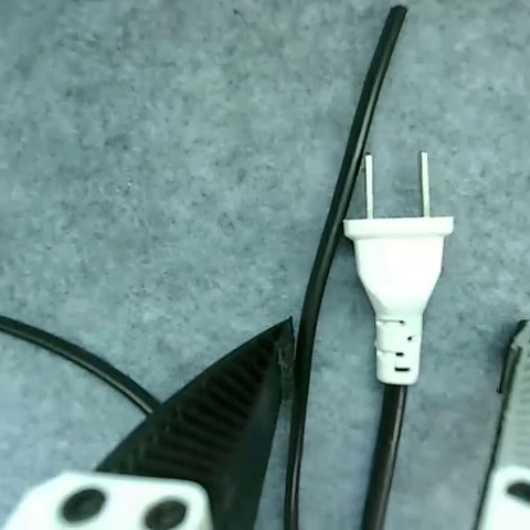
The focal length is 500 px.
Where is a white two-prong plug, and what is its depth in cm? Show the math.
Location: (399, 251)
Edge pixels: (356, 256), (438, 275)
Size in the image = sqrt((438 - 356)**2 + (275 - 256)**2) = 84 px
Real size ~ 2.0 cm
Depth = focal length * real size / size in the image = 500 * 2.0 / 84 = 11.9 cm
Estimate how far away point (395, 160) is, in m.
0.131
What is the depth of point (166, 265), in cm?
13.8
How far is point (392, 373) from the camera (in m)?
0.125
